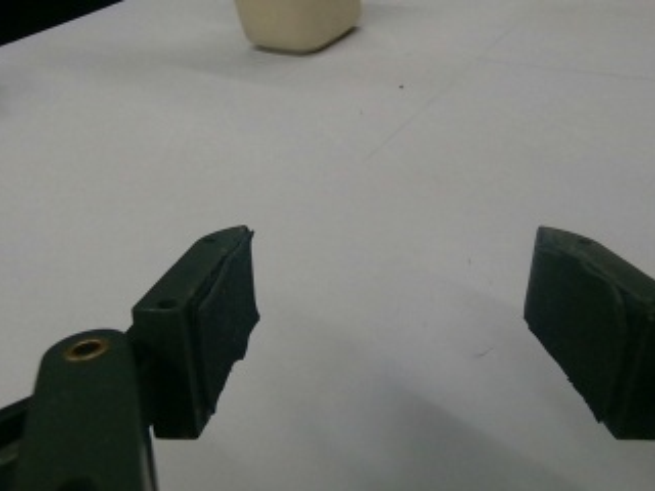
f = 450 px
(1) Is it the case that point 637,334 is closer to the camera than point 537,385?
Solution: Yes.
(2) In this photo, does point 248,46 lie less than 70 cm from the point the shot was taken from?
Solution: Yes.
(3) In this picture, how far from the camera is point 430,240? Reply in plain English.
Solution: 17.5 cm from the camera.
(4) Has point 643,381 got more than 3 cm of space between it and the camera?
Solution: Yes.
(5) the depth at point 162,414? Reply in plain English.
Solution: That's 7.3 cm.
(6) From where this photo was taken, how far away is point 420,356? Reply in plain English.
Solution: I'd say 13.8 cm.
